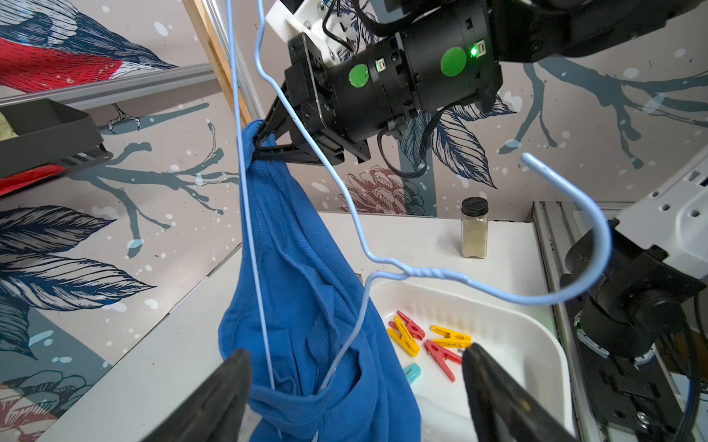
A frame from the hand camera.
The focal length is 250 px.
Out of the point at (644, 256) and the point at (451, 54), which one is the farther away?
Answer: point at (644, 256)
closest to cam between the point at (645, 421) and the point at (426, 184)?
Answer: point at (645, 421)
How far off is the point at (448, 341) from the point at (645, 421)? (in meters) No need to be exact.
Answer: 0.19
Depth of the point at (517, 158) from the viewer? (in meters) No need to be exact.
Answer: 0.54
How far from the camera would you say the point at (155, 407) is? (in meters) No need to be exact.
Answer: 0.39
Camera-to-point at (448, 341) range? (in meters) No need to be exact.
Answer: 0.35
